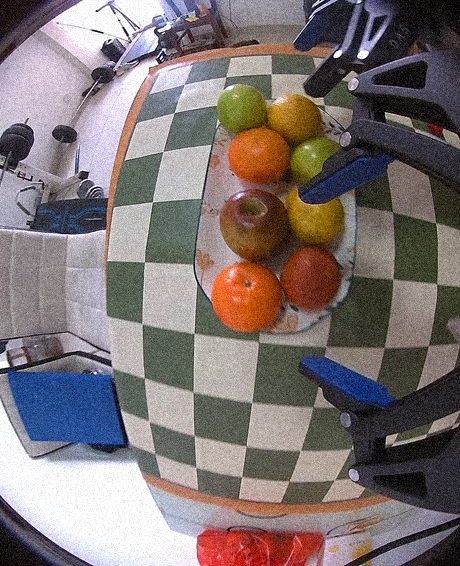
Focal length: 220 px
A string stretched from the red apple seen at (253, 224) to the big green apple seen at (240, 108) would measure 13.0cm.
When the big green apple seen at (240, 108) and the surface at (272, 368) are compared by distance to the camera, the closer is the big green apple seen at (240, 108).
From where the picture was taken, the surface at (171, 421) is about 25.4cm away.
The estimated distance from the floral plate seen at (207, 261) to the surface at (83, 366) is 82.1cm.
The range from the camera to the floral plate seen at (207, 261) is 22.1cm.
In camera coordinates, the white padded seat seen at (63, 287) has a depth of 66.0cm.
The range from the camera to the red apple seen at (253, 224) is 16.7cm.
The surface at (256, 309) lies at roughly 17.3cm from the camera.
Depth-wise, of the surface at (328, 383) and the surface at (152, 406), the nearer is the surface at (328, 383).
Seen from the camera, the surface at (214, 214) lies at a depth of 22.1cm.
